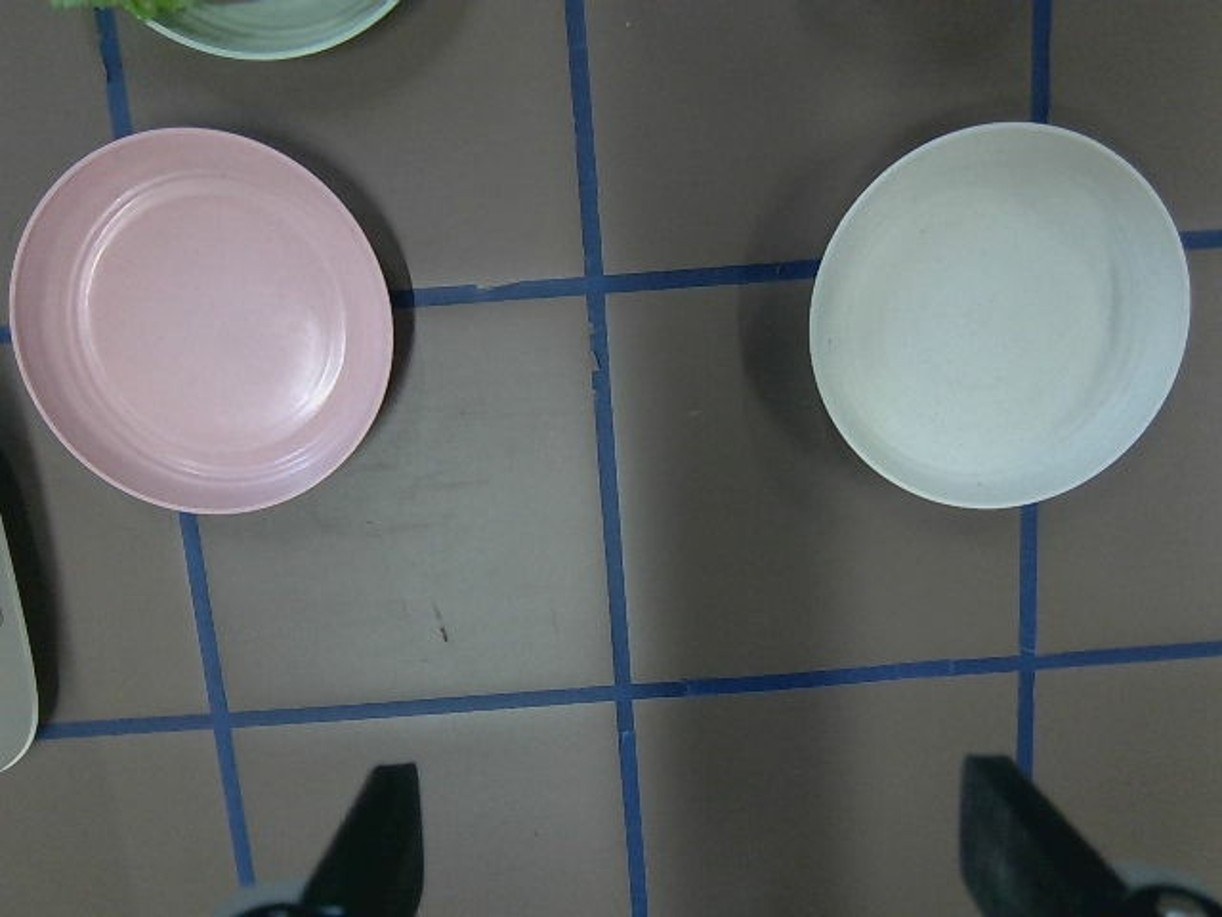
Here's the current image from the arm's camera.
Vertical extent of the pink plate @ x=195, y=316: 0.7 inches
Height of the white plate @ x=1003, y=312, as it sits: 1.0 inches
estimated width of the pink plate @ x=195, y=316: 7.9 inches
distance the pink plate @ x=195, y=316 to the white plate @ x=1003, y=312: 17.4 inches
